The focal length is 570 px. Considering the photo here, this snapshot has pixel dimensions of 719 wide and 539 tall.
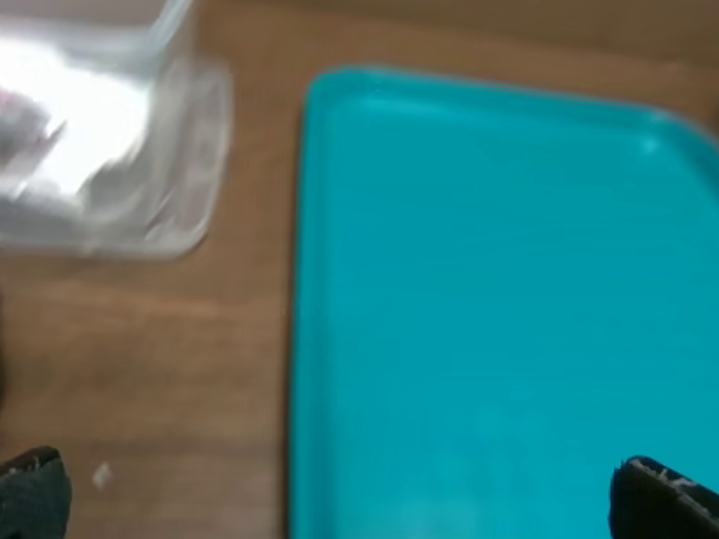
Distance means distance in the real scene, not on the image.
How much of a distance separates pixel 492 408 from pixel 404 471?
50 mm

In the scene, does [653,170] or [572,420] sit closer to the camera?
[572,420]

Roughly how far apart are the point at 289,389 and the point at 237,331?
37 mm

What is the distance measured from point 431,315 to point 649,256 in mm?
154

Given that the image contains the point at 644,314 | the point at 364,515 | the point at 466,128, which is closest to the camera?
the point at 364,515

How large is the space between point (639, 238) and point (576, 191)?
0.165 feet

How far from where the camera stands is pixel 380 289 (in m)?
0.275

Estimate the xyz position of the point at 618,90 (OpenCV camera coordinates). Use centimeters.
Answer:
(23.0, -15.9, 51.1)

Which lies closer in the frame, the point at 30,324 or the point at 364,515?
the point at 364,515

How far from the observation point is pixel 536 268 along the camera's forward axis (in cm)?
30.8

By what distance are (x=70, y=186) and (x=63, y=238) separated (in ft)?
0.079

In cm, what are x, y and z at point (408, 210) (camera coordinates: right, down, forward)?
(2.8, -3.3, 32.5)

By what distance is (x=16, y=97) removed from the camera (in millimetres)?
288

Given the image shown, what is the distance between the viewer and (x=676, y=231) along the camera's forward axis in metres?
0.359

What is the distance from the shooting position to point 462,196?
1.132 ft

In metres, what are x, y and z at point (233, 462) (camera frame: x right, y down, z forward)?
(-0.046, 0.070, 0.204)

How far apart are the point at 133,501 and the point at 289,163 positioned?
0.696ft

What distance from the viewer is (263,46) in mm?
451

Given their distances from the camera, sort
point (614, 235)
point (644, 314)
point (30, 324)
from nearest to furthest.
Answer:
point (30, 324) → point (644, 314) → point (614, 235)

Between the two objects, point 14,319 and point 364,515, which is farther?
point 14,319

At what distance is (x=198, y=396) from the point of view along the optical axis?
22.0cm

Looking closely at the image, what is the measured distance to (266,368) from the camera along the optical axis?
235 millimetres

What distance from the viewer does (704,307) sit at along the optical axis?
1.016 feet
